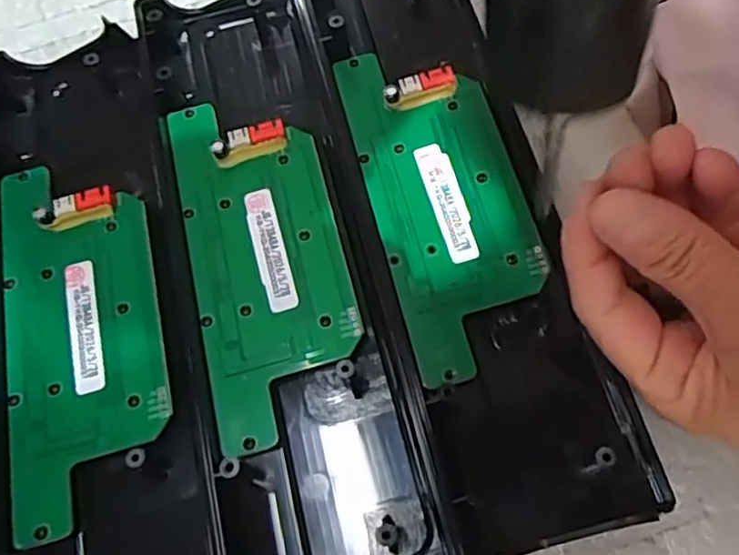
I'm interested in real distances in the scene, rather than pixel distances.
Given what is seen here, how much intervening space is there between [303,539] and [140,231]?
125 mm

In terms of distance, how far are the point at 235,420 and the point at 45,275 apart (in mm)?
93

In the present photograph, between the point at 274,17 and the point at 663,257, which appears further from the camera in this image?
the point at 274,17

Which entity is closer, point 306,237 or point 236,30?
point 306,237

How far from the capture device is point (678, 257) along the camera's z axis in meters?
0.162

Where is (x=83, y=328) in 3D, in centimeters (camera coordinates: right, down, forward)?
(-10.1, 1.8, 23.3)

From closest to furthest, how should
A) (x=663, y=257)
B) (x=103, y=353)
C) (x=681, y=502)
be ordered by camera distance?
1. (x=663, y=257)
2. (x=681, y=502)
3. (x=103, y=353)

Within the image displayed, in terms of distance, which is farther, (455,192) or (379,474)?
(455,192)

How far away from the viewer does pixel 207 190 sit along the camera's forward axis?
248 millimetres

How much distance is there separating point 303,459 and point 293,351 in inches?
1.40

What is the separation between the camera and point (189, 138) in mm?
257

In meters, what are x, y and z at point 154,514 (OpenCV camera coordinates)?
(-0.070, 0.077, 0.215)

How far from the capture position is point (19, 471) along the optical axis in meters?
0.217

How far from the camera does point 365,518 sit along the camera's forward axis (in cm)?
20.9

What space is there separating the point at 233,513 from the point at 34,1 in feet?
0.825

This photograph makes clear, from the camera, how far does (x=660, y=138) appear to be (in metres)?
0.163

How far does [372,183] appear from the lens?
0.798 feet

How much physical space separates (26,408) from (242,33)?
0.175m

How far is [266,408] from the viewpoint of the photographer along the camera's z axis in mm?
218

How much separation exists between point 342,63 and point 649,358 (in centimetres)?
16.4

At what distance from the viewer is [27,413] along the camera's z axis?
0.224m

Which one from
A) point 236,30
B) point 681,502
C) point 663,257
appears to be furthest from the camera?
point 236,30

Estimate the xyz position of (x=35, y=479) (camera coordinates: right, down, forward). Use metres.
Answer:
(-0.108, 0.065, 0.216)
